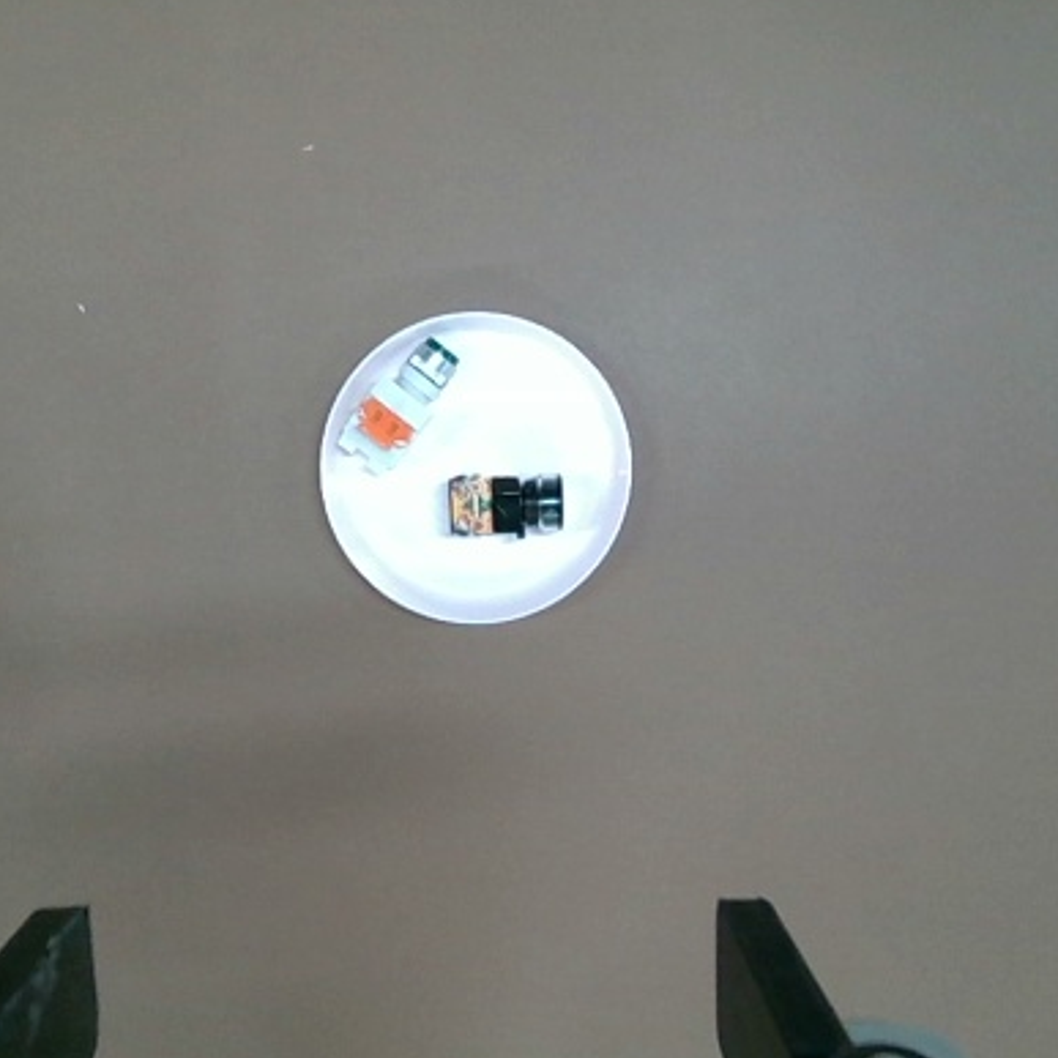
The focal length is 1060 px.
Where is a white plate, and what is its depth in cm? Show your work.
Position in the image: (526, 408)
Endpoints: (321, 467), (630, 467)
Size in pixels = 630 - 321 = 309 px
Physical size: about 18.3 cm
Depth = focal length * physical size / size in pixels = 1060 * 18.3 / 309 = 62.8 cm
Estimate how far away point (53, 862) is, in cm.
66.1
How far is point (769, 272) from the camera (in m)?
0.63
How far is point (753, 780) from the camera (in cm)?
65.6
